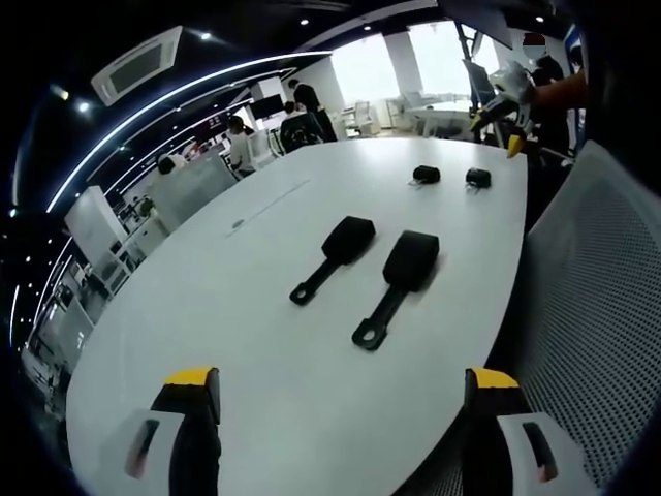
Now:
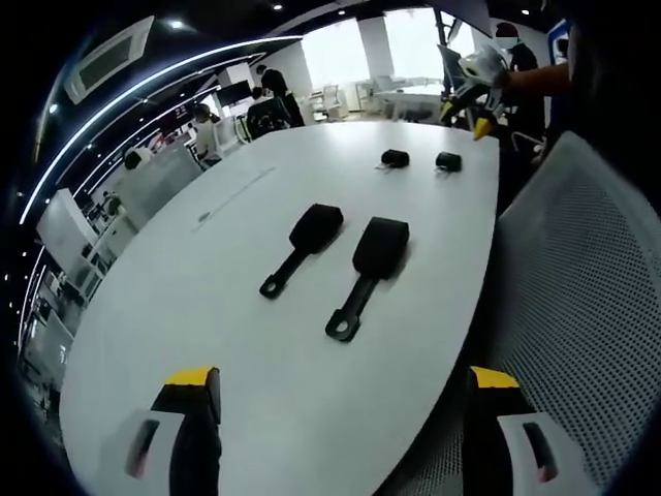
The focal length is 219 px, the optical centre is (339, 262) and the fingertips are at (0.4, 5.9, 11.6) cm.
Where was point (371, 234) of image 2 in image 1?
[402, 246]
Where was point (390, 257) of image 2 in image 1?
[419, 269]
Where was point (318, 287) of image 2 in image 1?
[348, 297]
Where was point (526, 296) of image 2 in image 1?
[553, 311]
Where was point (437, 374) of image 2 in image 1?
[457, 383]
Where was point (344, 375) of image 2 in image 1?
[367, 383]
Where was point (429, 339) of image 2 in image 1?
[454, 351]
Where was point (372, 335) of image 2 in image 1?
[398, 345]
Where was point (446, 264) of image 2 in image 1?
[475, 277]
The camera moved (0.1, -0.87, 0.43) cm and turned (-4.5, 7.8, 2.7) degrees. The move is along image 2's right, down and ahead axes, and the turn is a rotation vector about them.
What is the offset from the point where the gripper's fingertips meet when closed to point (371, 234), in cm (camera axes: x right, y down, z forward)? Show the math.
Match in image 1: (402, 246)
Lens distortion: small
Without the rotation = (402, 246) rotated by (4.5, -7.8, -2.7) degrees = (370, 227)
Parallax in y = 227 − 234 = -7 px, too small to triangulate
Depth by eye ≈ 25.6 cm
Right of the camera = (x − centre x) × depth / focal length = (371 − 339) × 25.6 / 219 = 3.7 cm
Down from the camera = (y − centre y) × depth / focal length = (234 − 262) × 25.6 / 219 = -3.3 cm
From the fingertips = (right, down, depth) − fingertips = (3.7, -3.3, 25.6) − (0.4, 5.9, 11.6) = (3.3, -9.2, 14.0) cm
If I closed now, would that point be between the fingertips? no
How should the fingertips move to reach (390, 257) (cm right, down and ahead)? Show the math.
Match in image 1: (419, 269)
Lens distortion: small
Without the rotation = (419, 269) rotated by (4.5, -7.8, -2.7) degrees = (387, 249)
Parallax in y = 249 − 257 = -8 px, too small to triangulate
Depth by eye ≈ 23.6 cm
Right of the camera = (x − centre x) × depth / focal length = (390 − 339) × 23.6 / 219 = 5.5 cm
Down from the camera = (y − centre y) × depth / focal length = (257 − 262) × 23.6 / 219 = -0.5 cm
From the fingertips = (right, down, depth) − fingertips = (5.5, -0.5, 23.6) − (0.4, 5.9, 11.6) = (5.1, -6.4, 12.0) cm
If I closed now, would that point be between the fingertips? no
